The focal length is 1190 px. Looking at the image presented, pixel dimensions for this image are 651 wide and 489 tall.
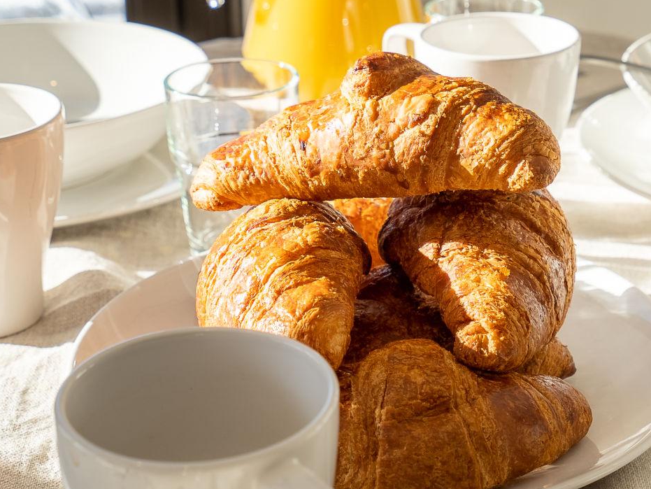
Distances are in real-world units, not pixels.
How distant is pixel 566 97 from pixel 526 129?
0.20 m

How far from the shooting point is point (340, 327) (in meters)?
0.47

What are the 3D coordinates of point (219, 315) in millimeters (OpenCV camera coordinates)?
(-44, 29, 504)

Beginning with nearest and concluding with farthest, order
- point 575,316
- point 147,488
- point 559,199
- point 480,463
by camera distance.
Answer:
point 147,488, point 480,463, point 575,316, point 559,199

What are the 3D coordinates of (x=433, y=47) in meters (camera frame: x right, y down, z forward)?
(0.06, -0.11, 0.67)

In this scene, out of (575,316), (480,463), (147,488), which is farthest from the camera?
(575,316)

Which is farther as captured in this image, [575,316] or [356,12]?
[356,12]

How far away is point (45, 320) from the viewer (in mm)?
652

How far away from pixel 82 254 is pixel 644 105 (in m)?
0.41

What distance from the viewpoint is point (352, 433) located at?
1.44ft

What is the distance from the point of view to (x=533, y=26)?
72 centimetres

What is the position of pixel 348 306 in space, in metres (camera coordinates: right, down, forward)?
(0.01, 0.02, 0.48)

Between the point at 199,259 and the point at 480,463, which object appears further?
the point at 199,259

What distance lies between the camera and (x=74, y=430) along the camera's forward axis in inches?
14.1

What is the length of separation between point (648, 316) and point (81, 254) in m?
0.34

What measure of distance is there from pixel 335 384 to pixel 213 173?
226mm

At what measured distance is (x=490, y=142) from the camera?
505 mm

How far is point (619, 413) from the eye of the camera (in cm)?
50

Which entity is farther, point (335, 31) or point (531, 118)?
point (335, 31)

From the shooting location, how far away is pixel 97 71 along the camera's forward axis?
2.91 ft

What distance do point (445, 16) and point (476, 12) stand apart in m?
0.02

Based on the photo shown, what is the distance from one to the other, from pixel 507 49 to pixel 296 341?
37cm

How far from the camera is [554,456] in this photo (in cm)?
46
